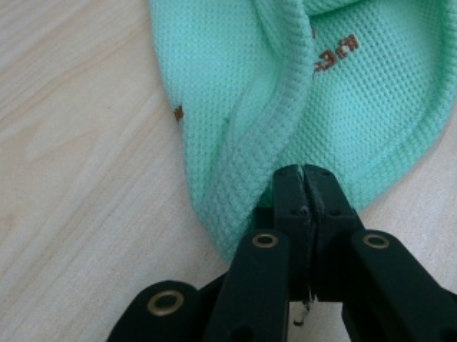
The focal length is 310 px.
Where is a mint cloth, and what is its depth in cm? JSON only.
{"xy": [310, 82], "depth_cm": 9.9}
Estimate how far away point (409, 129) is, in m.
0.11
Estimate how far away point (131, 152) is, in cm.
12.2
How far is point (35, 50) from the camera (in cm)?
13.7
